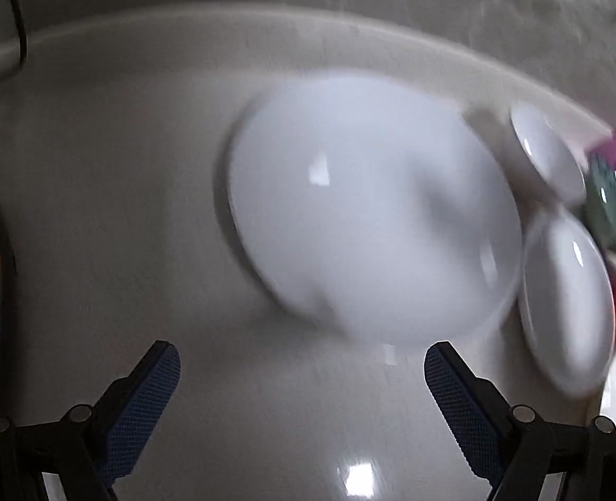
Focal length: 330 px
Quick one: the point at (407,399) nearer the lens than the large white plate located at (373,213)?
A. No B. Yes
B

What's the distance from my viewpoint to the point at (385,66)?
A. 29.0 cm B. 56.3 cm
A

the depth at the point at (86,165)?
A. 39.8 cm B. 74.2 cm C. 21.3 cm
C

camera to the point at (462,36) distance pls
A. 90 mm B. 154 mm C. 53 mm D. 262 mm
D

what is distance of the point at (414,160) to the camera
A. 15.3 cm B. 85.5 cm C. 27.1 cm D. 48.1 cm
C

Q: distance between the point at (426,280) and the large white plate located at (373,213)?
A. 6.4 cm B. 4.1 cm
A

